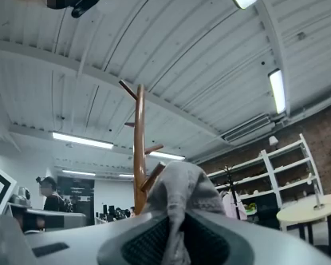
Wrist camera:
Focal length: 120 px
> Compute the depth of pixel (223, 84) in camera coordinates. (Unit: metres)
1.83 metres
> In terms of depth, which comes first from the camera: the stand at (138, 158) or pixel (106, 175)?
the stand at (138, 158)
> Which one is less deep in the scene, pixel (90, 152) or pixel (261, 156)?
pixel (261, 156)
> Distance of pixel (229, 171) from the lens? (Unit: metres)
1.83 metres
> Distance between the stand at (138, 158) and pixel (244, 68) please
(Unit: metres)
2.07 metres
